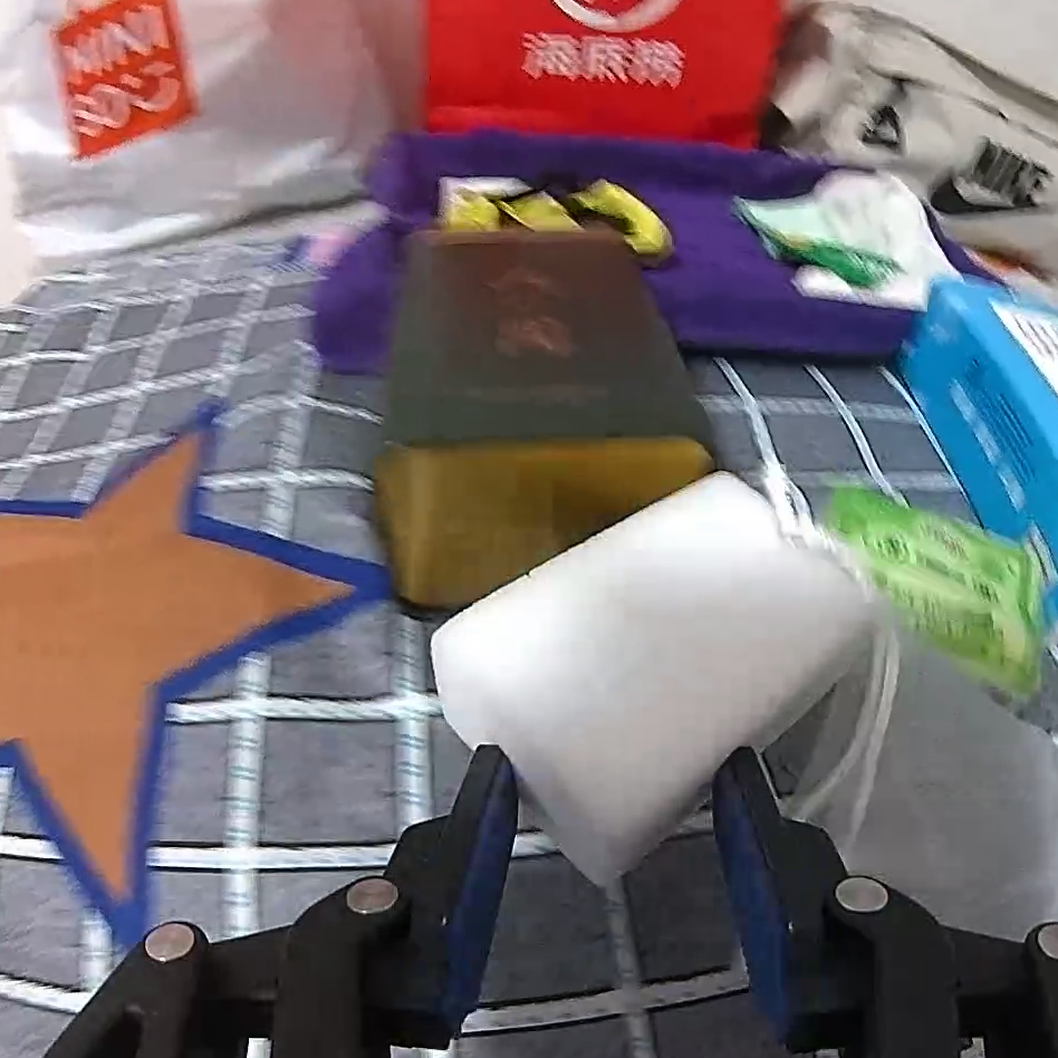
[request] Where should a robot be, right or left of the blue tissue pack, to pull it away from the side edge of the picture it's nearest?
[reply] left
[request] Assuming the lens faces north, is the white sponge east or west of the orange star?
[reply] east
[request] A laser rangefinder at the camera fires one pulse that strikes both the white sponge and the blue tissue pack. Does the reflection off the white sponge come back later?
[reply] no
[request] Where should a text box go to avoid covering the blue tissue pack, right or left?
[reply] left
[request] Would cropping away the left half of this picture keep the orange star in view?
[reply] no
